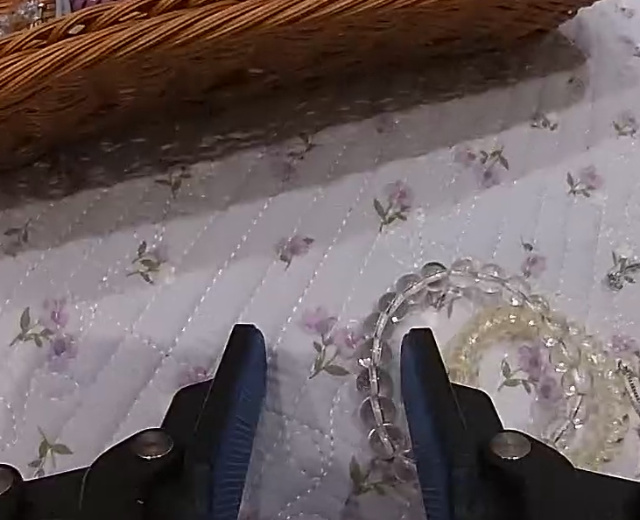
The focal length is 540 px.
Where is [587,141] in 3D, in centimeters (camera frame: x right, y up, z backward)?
(9.7, 4.1, -17.6)

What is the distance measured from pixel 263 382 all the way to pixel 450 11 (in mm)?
117

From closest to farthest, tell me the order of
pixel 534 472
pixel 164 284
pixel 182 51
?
pixel 534 472 < pixel 182 51 < pixel 164 284

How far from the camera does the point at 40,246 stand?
0.440 feet

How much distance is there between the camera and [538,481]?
0.071m

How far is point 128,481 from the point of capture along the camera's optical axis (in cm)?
7.4

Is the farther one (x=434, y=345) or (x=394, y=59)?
(x=394, y=59)

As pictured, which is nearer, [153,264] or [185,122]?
[153,264]

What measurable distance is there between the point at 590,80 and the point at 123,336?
0.643 ft

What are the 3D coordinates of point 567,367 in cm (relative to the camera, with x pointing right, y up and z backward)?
(6.5, -3.0, -13.2)

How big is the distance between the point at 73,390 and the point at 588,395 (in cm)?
12.9

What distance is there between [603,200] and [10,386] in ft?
0.602

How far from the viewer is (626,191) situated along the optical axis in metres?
0.165

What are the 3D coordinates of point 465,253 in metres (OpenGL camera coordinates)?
(0.041, 0.001, -0.149)

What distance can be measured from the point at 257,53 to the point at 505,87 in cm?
10.1

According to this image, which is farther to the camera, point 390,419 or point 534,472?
point 390,419

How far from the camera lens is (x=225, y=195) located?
5.94 inches

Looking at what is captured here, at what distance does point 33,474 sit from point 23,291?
4.8 cm

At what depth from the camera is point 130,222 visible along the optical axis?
14.2 centimetres

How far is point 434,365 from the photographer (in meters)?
0.108

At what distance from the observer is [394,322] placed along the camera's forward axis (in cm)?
13.6

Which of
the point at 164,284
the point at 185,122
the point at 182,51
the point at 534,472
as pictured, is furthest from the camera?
the point at 185,122

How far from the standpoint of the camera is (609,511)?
66 millimetres
